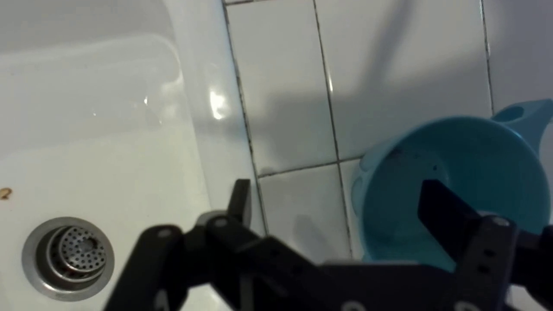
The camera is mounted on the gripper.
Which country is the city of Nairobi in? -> Nairobi is in Kenya.
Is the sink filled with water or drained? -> Drained, no standing water
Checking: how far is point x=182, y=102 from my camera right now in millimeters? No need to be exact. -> 388 mm
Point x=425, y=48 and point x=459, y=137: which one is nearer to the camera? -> point x=459, y=137
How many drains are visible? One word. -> One
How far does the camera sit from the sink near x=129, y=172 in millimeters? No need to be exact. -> 396 mm
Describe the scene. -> A white sink with a metal drain strainer is on the left, with a small brown scrap near its edge. To the right, a teal, round container with a handle sits on a white tiled counter. Black gripper parts reach in from the bottom of the view.
